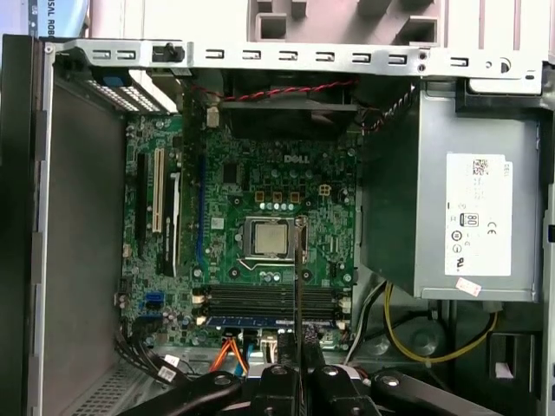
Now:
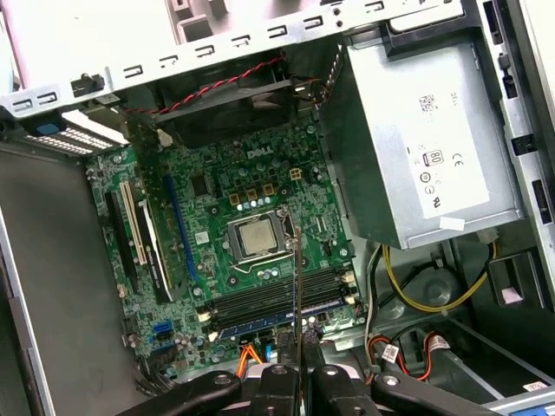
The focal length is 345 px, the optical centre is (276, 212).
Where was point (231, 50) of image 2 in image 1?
[313, 62]
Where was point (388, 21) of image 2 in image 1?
[467, 79]
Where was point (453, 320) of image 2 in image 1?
[431, 373]
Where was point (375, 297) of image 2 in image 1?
[364, 329]
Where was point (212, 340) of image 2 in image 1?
[198, 323]
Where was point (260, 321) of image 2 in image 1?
[249, 320]
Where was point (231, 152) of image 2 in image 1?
[270, 151]
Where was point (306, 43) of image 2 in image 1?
[384, 77]
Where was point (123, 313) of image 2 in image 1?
[121, 272]
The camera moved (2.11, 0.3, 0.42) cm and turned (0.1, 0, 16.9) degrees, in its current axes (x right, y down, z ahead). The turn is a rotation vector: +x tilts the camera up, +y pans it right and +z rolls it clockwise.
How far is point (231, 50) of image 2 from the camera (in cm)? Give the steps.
In image 1: (313, 62)
Lens distortion: small
Corrected for the turn = (313, 62) rotated by (-0.1, 0, -16.9) degrees = (268, 58)
Disparity in x = 268 − 231 = 37 px
Pixels from centre = 268 − 276 = -8 px
Depth = (focal length × move right − pixels from centre × move ahead) ÷ disparity = (345 × 2.11 − (-8) × 0.42) ÷ 37 = (727.95 − (-3.36)) ÷ 37 = 731.31 ÷ 37 = 19.8 cm
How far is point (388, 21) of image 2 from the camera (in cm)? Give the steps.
In image 1: (467, 79)
Lens distortion: small
Corrected for the turn = (467, 79) rotated by (-0.1, 0, -16.9) degrees = (420, 30)
Disparity in x = 420 − 388 = 32 px
Pixels from centre = 420 − 276 = 144 px
Depth = (focal length × move right − pixels from centre × move ahead) ÷ disparity = (345 × 2.11 − 144 × 0.42) ÷ 32 = (727.95 − 60.48) ÷ 32 = 667.47 ÷ 32 = 20.9 cm
